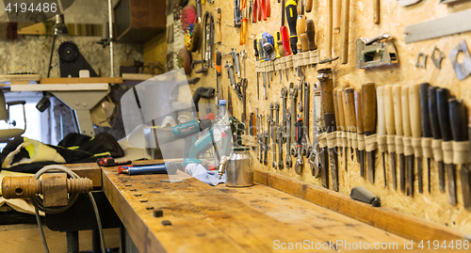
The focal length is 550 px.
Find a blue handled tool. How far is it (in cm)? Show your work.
Location: (150, 169)
Endpoints: (118, 170), (177, 167)
Apparent size = √((177 - 118)² + (170 - 167)²) = 59 px
True size ≈ 25.7 cm
Distance = focal length × true size / apparent size = 550 × 25.7 / 59 = 239.6 cm
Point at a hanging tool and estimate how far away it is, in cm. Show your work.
Location: (329, 122)
Endpoints: (325, 69), (334, 190)
Apparent size = √((334 - 325)² + (190 - 69)²) = 121 px
True size ≈ 40.3 cm
Distance = focal length × true size / apparent size = 550 × 40.3 / 121 = 183.2 cm
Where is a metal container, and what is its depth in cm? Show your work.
Location: (239, 168)
Endpoints: (238, 186), (241, 147)
Apparent size = √((241 - 238)² + (186 - 147)²) = 39 px
True size ≈ 15.2 cm
Distance = focal length × true size / apparent size = 550 × 15.2 / 39 = 214.4 cm
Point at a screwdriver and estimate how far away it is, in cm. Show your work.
Location: (218, 76)
Endpoints: (218, 51), (218, 104)
Apparent size = 104 - 51 = 53 px
True size ≈ 28.3 cm
Distance = focal length × true size / apparent size = 550 × 28.3 / 53 = 293.7 cm
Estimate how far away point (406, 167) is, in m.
1.568
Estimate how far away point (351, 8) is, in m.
1.728
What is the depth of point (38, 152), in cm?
311.6
